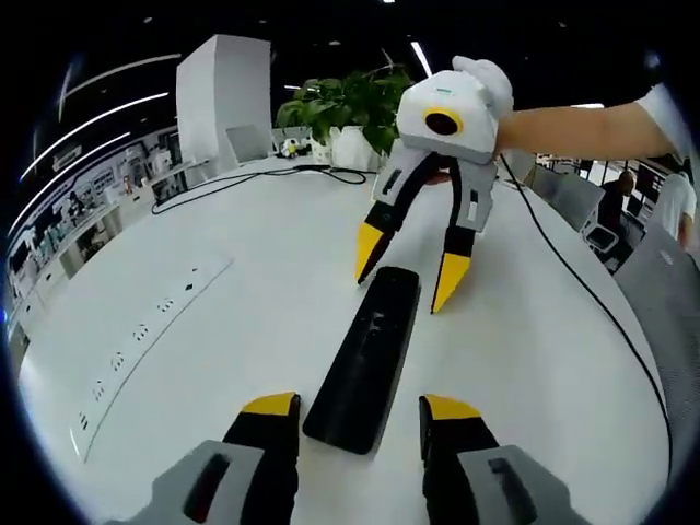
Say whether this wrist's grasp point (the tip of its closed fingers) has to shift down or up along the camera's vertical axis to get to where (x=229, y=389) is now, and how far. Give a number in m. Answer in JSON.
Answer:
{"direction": "down", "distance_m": 0.026}

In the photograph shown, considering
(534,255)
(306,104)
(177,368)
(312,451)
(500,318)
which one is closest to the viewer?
(312,451)

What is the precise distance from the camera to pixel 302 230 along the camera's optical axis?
30.1 centimetres

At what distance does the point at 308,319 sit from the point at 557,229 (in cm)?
50.4

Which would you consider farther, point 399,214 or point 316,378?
point 399,214

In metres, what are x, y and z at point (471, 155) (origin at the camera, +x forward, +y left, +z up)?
(0.145, -0.085, 0.095)

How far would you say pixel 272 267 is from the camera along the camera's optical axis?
23.6 cm

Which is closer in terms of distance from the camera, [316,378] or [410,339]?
[316,378]

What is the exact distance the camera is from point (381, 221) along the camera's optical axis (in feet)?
0.60

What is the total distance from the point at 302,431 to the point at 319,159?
27.06 inches

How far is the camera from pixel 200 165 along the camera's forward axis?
2.17 metres

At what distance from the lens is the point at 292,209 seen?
1.187 feet

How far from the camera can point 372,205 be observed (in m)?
0.37

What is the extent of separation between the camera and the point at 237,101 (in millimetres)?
1929

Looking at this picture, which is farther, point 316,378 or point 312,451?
point 316,378

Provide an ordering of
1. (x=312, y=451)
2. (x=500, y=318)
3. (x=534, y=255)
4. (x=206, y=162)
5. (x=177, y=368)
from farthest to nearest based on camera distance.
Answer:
(x=206, y=162) → (x=534, y=255) → (x=500, y=318) → (x=177, y=368) → (x=312, y=451)

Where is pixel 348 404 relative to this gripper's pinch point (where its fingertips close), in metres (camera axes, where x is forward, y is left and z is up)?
(-0.006, 0.005, -0.020)

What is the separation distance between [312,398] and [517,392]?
143mm

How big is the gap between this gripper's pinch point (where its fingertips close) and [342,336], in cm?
4.7

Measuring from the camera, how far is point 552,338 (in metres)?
0.15

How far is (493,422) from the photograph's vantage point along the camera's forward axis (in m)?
0.11

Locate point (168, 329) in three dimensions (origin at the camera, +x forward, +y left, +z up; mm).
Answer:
(161, 185, -48)

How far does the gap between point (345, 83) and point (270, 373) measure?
23.65 inches

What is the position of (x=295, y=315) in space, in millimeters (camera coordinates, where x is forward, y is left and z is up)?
(184, 55, -30)

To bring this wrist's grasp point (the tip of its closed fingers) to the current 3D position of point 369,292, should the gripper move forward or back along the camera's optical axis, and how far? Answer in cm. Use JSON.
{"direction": "forward", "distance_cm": 6.0}

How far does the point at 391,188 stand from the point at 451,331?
0.13 metres

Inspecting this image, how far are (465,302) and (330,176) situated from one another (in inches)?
18.21
